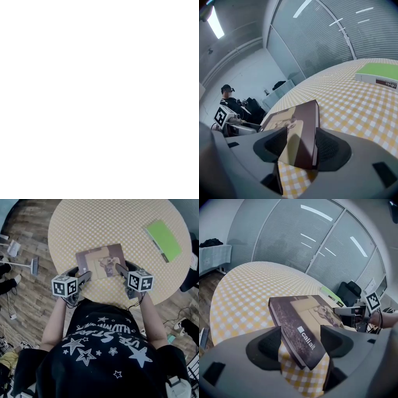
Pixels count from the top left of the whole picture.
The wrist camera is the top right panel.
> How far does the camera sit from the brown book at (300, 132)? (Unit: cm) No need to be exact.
About 10 centimetres.
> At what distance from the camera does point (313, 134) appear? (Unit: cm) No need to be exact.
About 9 centimetres.
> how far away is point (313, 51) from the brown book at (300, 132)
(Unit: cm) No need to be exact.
About 112 centimetres.
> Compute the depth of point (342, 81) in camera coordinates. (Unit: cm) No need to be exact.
About 21 centimetres.
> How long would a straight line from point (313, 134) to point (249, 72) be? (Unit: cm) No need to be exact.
About 274 centimetres.
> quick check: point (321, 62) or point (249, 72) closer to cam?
Point (321, 62).
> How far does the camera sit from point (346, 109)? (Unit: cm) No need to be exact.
About 11 centimetres.
